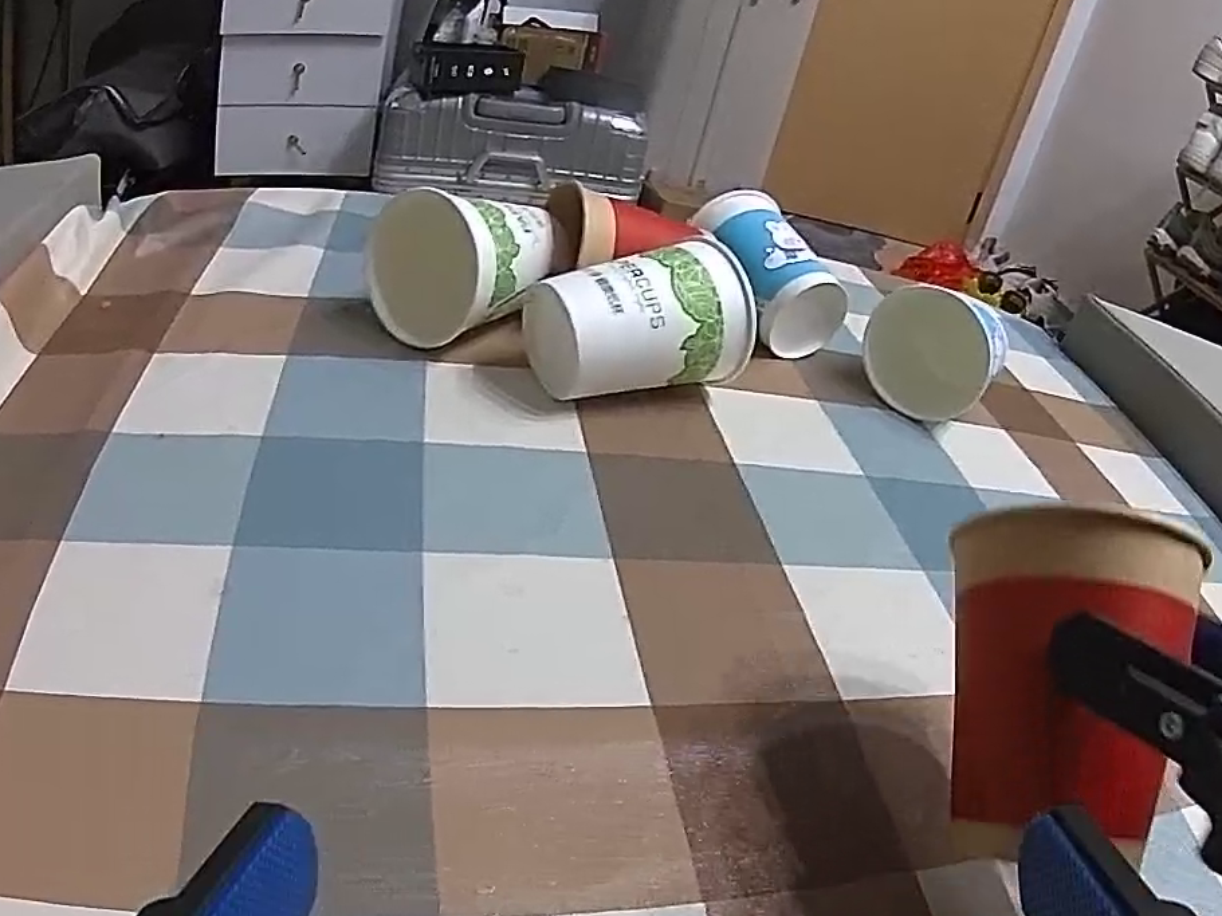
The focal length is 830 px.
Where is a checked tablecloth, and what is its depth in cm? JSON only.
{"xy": [346, 631], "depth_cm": 22.6}
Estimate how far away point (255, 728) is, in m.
0.194
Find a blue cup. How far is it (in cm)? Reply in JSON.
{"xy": [775, 275], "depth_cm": 40.3}
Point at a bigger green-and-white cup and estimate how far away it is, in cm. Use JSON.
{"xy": [641, 325], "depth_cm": 32.1}
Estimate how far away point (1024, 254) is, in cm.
219.8
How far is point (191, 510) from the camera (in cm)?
24.3
